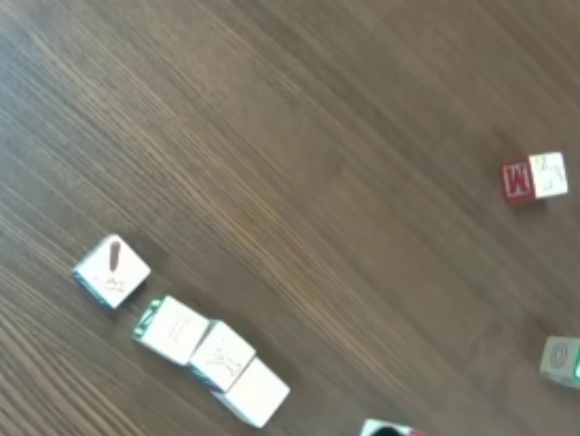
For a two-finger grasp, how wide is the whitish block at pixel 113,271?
About 3.3 centimeters
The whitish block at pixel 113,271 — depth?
About 38.2 centimeters
